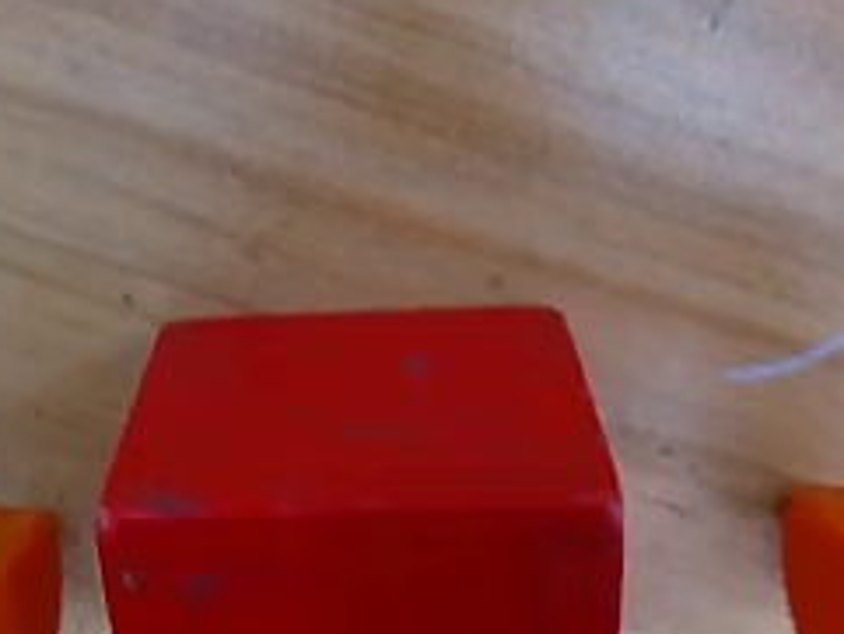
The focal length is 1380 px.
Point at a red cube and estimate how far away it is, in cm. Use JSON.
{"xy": [362, 513], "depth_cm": 9.9}
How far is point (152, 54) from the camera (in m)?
0.127
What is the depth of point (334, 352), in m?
0.126
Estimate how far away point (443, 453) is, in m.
0.106
